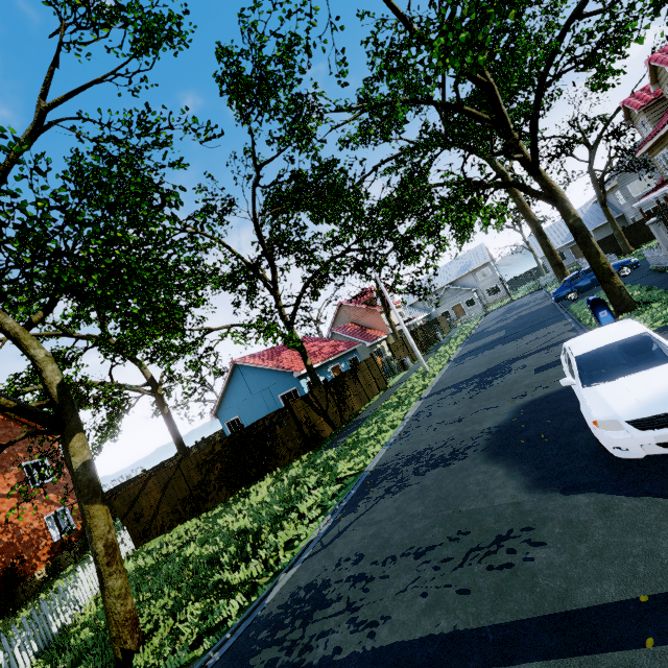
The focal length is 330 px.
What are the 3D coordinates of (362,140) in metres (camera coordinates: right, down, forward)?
(2.43, -16.38, 28.25)

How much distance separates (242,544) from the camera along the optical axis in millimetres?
8602

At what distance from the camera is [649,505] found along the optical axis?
4.12 meters

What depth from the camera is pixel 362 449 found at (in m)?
12.1

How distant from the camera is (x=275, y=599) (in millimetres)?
6113

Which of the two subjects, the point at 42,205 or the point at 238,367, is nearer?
the point at 42,205

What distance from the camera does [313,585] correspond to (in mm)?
5926

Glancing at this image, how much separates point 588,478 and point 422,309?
53475 millimetres

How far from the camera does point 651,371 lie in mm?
5234

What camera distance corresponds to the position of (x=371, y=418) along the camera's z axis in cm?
1642

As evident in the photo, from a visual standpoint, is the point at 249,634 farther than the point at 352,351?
No

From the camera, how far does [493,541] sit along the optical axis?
15.8 ft

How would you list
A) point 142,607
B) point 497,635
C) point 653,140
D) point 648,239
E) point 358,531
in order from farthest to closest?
point 648,239, point 653,140, point 142,607, point 358,531, point 497,635

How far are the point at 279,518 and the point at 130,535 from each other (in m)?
8.35

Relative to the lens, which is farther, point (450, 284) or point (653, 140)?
point (450, 284)

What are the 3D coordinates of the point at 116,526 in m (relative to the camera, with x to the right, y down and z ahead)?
(-13.85, 12.25, 21.25)

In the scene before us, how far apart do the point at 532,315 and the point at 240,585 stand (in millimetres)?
23527

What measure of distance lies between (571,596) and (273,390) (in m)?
23.2

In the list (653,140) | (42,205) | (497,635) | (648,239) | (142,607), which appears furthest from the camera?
(648,239)

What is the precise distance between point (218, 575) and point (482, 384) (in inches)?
412

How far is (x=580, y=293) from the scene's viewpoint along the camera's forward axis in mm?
20469

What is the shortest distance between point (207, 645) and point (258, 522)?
3.64 metres

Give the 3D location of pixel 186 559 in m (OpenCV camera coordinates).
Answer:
(-4.08, 6.25, 9.23)
